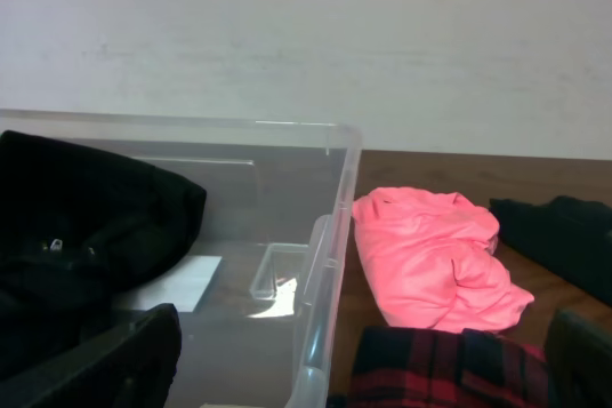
Operator: please estimate depth for the cloth at (442,288)
(Unit: cm) Return JSON.
Robot: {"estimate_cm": 29.0}
Operator: What lateral and vertical jog brings the TCP onto the line toward the plaid garment at (423,367)? (Unit: cm) Return JSON. Count right and down as positive.
Robot: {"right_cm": 3.5, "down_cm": 10.5}
Operator: Where does the cloth at (442,288) sit, left or right, with respect to the gripper? Return JSON.
Robot: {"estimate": "right"}
Operator: fingertips to the plaid garment at (423,367), forward component along the gripper's pointing direction only? (Unit: cm) Return JSON.
Robot: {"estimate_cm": 8.2}
